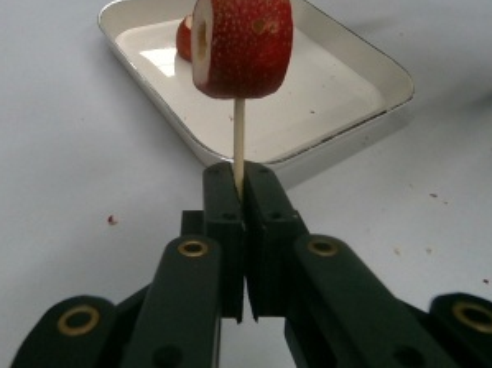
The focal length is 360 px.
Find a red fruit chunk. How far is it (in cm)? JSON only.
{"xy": [242, 13], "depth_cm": 7.8}
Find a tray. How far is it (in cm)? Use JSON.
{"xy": [346, 84], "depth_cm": 22.4}
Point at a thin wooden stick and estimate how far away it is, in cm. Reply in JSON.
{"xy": [239, 181], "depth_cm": 9.5}
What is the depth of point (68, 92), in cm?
18.8
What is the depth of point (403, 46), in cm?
27.5
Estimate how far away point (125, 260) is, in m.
0.134
